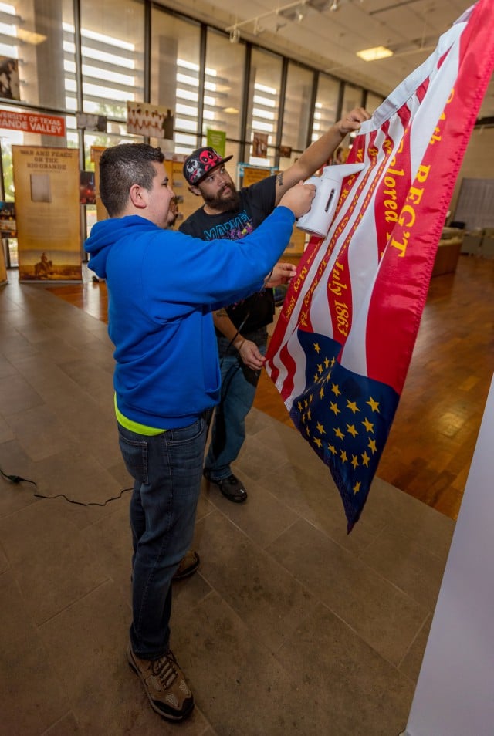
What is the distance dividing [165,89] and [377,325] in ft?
30.9

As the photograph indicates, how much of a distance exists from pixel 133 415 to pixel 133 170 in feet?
2.14

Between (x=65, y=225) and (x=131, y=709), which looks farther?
(x=65, y=225)

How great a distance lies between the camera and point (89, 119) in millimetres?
7449

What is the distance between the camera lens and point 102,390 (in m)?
3.55

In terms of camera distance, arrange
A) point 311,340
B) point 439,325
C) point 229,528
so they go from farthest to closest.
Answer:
point 439,325 > point 229,528 > point 311,340

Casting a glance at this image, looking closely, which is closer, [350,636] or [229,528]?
[350,636]

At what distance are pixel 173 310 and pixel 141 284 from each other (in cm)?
10

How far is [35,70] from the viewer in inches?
277

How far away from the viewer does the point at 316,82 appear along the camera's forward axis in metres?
11.1

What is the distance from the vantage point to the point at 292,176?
5.78ft

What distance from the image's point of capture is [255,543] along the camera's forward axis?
6.94 feet

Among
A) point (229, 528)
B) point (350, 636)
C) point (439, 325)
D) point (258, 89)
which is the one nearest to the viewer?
point (350, 636)

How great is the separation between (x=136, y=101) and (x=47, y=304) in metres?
4.72

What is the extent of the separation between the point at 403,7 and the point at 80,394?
310 inches

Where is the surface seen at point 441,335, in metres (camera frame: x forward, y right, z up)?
(5.69, 2.54, 0.42)

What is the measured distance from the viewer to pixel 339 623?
174 centimetres

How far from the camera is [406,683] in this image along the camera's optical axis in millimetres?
1544

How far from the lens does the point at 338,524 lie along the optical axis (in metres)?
2.27

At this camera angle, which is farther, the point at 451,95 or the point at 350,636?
the point at 350,636

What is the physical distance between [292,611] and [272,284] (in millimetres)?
1321

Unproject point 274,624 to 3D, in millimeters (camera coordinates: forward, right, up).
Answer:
(1723, 108, -1015)

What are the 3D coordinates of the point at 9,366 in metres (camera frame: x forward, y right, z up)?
(3.88, -2.11, 0.01)
